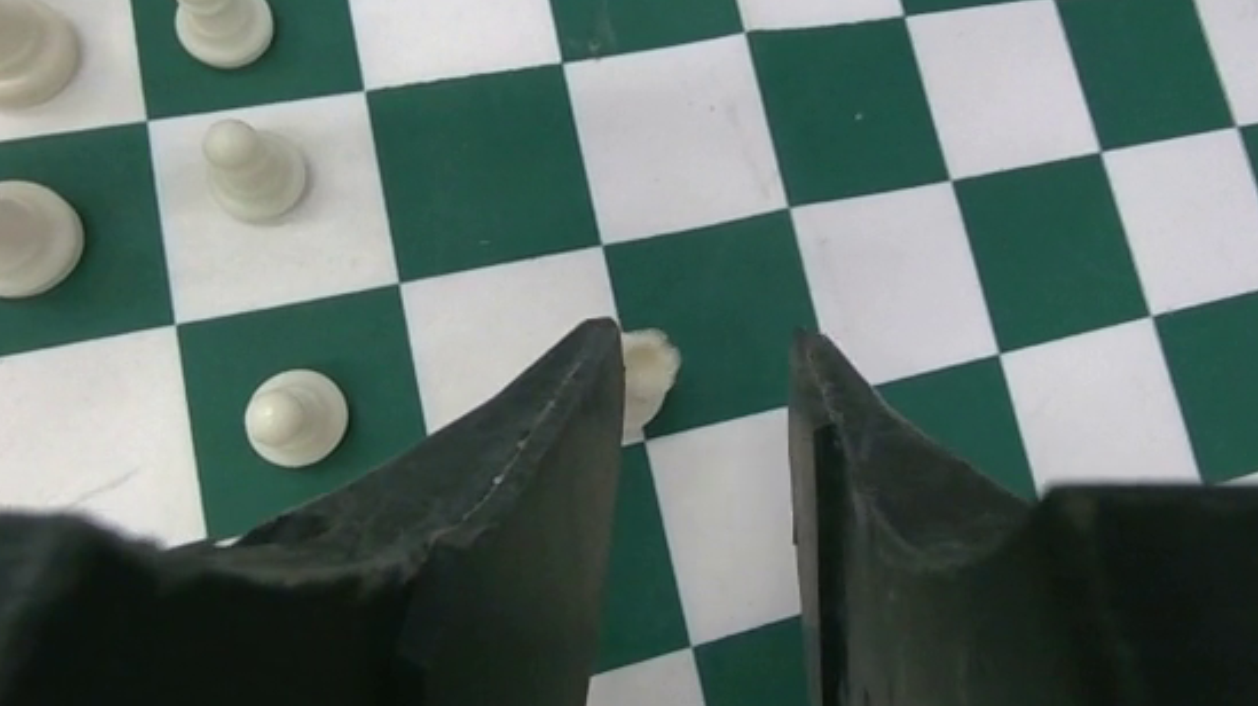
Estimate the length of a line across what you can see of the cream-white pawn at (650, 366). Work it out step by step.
True span ≈ 1.6 cm
Edges: (650, 328), (652, 420)
Span in the image = √((652 − 650)² + (420 − 328)²) = 92 px
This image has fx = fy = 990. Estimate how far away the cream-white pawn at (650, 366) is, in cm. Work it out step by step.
Depth = focal length × true span / span in the image = 990 × 1.6 / 92 = 17.2 cm
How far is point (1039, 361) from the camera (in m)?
0.201
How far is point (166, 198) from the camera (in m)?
0.170
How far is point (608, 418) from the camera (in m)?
0.145
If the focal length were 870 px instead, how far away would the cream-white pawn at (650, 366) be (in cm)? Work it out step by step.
Depth = focal length × true span / span in the image = 870 × 1.6 / 92 = 15.1 cm
